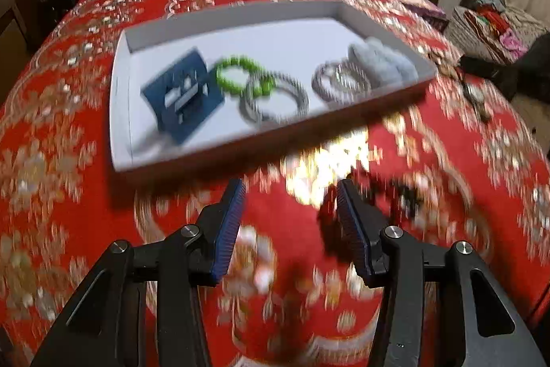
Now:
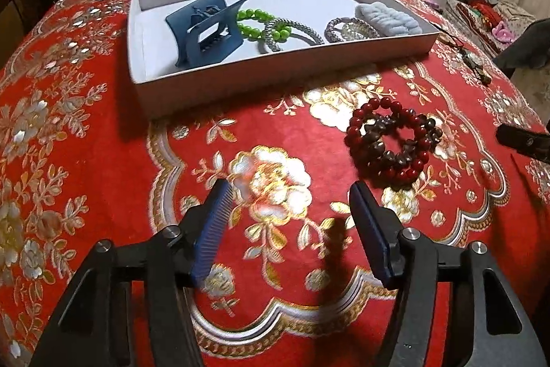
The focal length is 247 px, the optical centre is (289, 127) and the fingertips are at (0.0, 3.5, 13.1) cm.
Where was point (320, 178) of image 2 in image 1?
[287, 257]
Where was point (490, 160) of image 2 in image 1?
[476, 218]
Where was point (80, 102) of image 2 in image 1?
[74, 162]
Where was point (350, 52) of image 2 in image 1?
[333, 113]
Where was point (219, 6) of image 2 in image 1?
[197, 72]
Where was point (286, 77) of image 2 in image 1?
[264, 145]
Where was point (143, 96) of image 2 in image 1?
[124, 174]
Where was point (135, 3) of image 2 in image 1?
[122, 48]
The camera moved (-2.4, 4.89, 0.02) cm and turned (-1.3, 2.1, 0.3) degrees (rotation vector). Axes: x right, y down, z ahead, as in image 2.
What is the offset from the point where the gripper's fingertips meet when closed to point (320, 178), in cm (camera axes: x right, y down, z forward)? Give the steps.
Same point in image 1: (287, 257)
Lens distortion: too large to triangulate
Depth: about 14.3 cm
Right of the camera = (x - centre x) * depth / focal length = (320 - 289) * 14.3 / 247 = 1.8 cm
Down from the camera = (y - centre y) * depth / focal length = (178 - 127) * 14.3 / 247 = 3.0 cm
From the fingertips = (right, down, depth) - fingertips = (1.8, 3.0, 14.3) - (0.0, 3.5, 13.1) = (1.8, -0.5, 1.2) cm
If I closed now, would that point be between the fingertips? maybe
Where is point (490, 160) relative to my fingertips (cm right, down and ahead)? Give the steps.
Same point in image 1: (476, 218)
Lens distortion: too large to triangulate
Depth: about 17.6 cm
Right of the camera: about 19.2 cm
Down from the camera: about 3.2 cm
From the fingertips = (right, down, depth) - fingertips = (19.2, 3.2, 17.6) - (0.0, 3.5, 13.1) = (19.2, -0.3, 4.5) cm
If I closed now, would that point be between the fingertips? no
